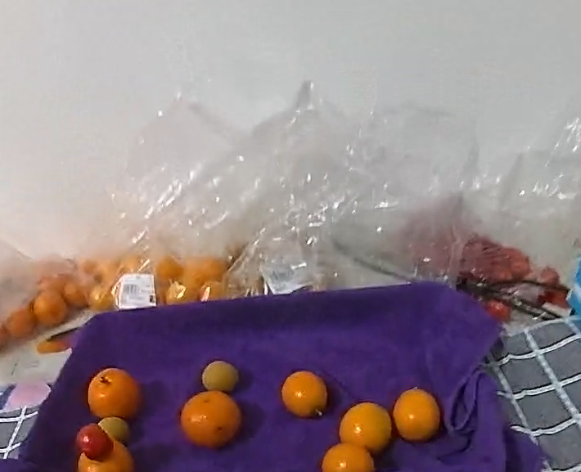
Camera-to-spot at column 161, row 250 range in centimetres? Round it.
Answer:
52 centimetres
Now determine: the spot at column 258, row 115 or the spot at column 429, row 300, which is farther from the camera?
Answer:
the spot at column 258, row 115
Estimate how far the spot at column 566, row 392 lies from the spot at column 37, row 372 in the physical scene. Measure in centimetres. Round it.
Answer:
48 centimetres
I'm checking: the spot at column 29, row 285 further than 20 centimetres from the camera? Yes or no?
Answer:
yes
How far off is the spot at column 321, row 236 from whoever took this picture in centimetres? Round it.
Answer:
44 centimetres
please estimate depth for the spot at column 37, row 372
Measure in centimetres. Round it.
Answer:
45 centimetres
At what distance from the camera does the spot at column 566, row 392 appear in centimetres? Round it.
Answer:
32 centimetres
